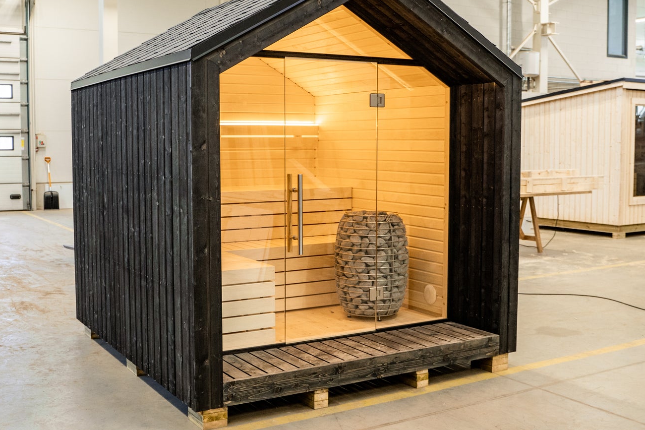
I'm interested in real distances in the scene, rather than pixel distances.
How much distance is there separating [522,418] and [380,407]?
0.99m

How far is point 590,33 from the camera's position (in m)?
24.5

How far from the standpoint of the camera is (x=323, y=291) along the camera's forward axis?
6.24 m

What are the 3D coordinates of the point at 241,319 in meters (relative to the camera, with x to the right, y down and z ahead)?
(-0.64, 0.82, 5.43)

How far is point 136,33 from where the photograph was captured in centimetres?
2068

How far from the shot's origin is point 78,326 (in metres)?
7.30

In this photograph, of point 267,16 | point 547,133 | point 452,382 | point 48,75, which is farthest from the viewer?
point 48,75

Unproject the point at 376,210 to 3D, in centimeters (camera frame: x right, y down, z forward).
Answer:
(46, -5, 609)

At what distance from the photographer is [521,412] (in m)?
5.07

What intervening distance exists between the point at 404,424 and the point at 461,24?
120 inches

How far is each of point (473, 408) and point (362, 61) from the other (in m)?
2.85

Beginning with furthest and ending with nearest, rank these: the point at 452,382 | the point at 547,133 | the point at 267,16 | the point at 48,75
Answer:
the point at 48,75, the point at 547,133, the point at 452,382, the point at 267,16

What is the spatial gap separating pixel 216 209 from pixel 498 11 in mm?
18433

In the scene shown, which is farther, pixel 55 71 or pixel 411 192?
pixel 55 71

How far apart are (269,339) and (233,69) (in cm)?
215

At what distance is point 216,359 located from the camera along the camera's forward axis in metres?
4.56

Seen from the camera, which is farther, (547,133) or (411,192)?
(547,133)

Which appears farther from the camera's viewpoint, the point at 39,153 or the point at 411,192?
the point at 39,153

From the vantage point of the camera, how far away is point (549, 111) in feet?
50.1

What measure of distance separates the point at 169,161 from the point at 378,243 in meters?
2.18

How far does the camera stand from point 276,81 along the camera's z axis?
532cm

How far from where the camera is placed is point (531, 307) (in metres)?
8.37

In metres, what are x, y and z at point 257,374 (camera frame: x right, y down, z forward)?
(-0.46, 1.10, 4.80)
